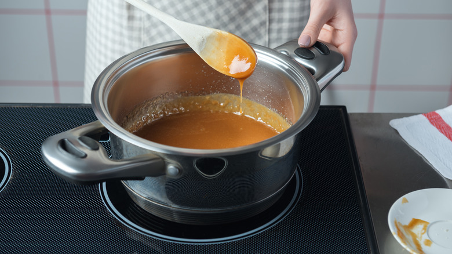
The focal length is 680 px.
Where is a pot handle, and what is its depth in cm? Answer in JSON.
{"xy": [93, 158], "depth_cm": 56.7}
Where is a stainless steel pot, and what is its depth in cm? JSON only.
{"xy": [194, 167], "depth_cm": 57.6}
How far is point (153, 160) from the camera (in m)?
0.569
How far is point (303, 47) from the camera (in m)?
0.747
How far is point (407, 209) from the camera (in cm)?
67.3
